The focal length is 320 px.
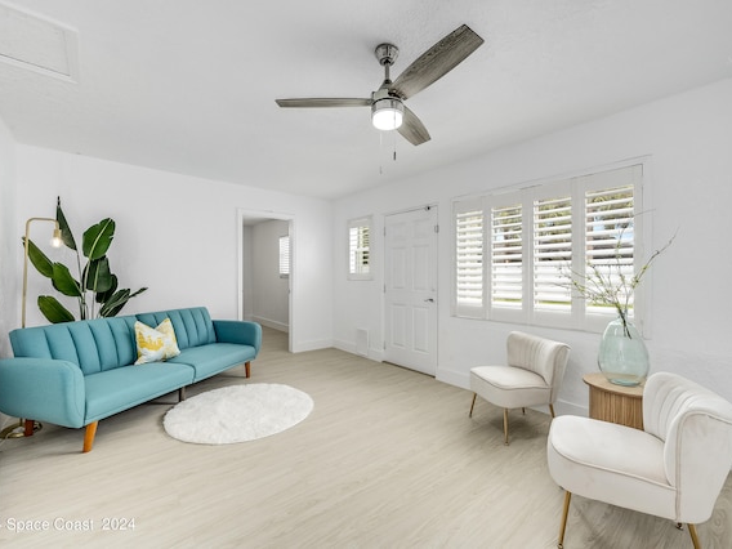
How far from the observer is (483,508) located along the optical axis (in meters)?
1.81

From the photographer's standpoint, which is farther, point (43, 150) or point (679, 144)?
point (43, 150)

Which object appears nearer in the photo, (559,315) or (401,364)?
(559,315)

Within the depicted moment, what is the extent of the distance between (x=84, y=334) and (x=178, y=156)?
6.63 feet

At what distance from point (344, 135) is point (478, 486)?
296cm

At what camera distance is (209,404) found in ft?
10.1

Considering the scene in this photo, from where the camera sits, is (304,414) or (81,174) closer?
(304,414)

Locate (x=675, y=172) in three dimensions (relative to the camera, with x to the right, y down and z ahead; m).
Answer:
(2.27, -0.75, 2.36)

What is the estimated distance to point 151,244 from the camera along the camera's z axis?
4.05 m

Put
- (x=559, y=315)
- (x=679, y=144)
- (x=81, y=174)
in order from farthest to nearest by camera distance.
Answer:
1. (x=81, y=174)
2. (x=559, y=315)
3. (x=679, y=144)

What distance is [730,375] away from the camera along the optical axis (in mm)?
2164

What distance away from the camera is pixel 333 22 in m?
1.66

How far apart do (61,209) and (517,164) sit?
4728 millimetres

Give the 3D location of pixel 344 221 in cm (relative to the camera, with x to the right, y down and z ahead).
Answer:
(-36, -91, 553)

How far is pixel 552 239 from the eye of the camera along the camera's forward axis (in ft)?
9.69

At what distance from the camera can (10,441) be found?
2487mm

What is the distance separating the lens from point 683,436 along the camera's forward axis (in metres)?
1.32

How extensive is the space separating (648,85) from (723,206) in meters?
0.97

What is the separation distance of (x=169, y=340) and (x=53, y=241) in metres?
1.29

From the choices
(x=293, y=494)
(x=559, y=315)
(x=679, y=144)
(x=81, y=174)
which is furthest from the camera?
(x=81, y=174)

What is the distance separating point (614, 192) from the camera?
2.63m

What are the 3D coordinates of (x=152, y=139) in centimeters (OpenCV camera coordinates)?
(-207, -131, 316)

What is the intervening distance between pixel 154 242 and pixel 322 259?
8.20 feet
